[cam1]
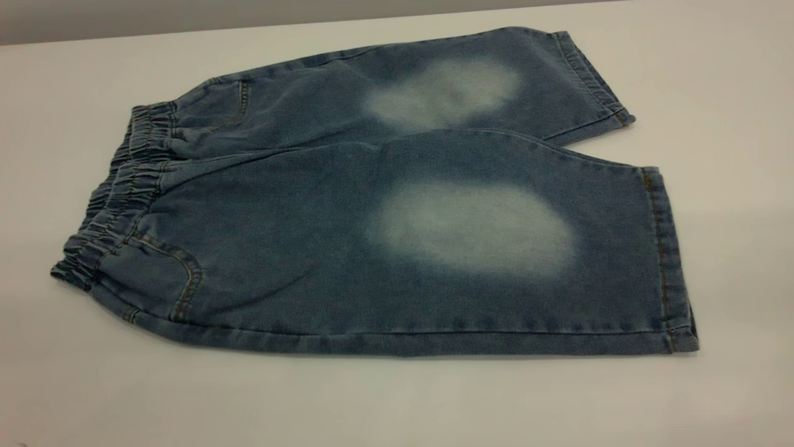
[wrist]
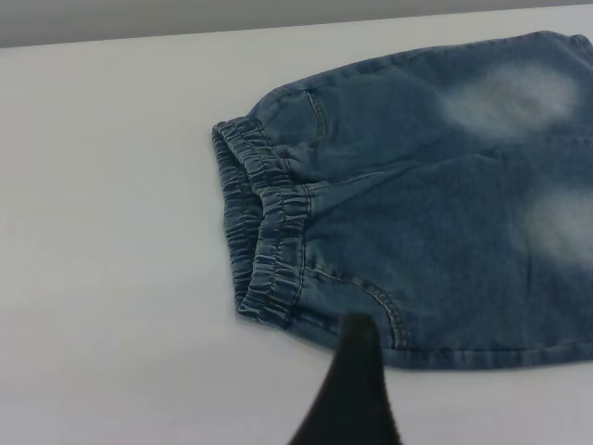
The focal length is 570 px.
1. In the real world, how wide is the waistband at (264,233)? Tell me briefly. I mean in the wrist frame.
About 7.6 cm.
